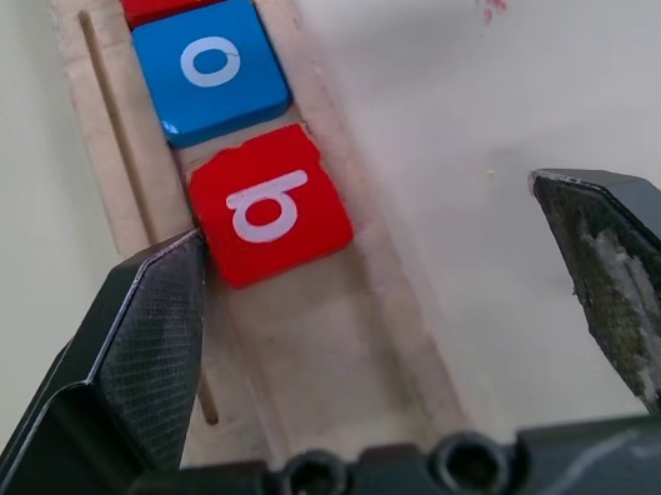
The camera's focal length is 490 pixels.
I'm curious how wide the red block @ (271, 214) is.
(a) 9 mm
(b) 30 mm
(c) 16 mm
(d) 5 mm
(b)
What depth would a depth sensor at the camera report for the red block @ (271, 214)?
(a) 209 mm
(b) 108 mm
(b)
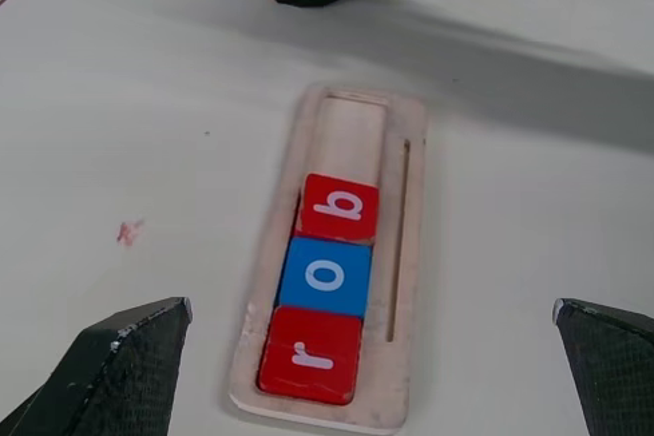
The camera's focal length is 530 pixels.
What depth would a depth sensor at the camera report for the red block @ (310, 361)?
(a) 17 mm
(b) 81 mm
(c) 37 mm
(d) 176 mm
(d)
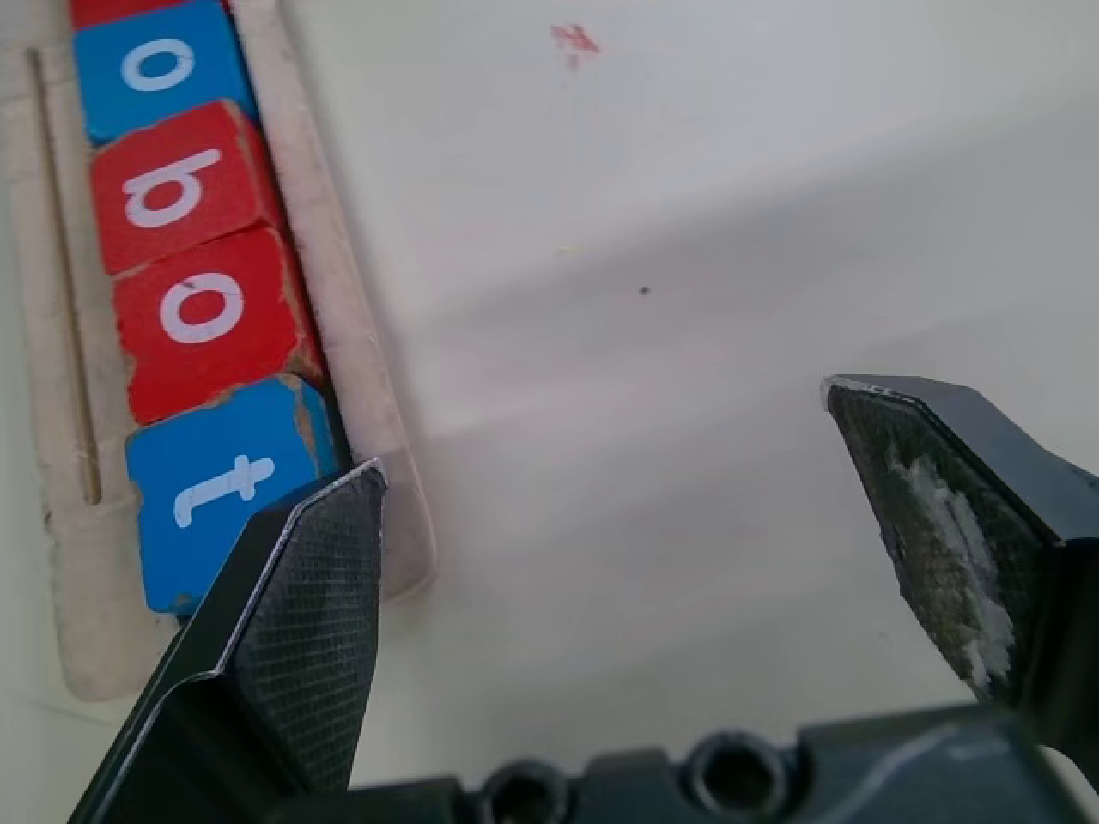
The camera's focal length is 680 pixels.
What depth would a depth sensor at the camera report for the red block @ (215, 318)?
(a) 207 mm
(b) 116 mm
(b)
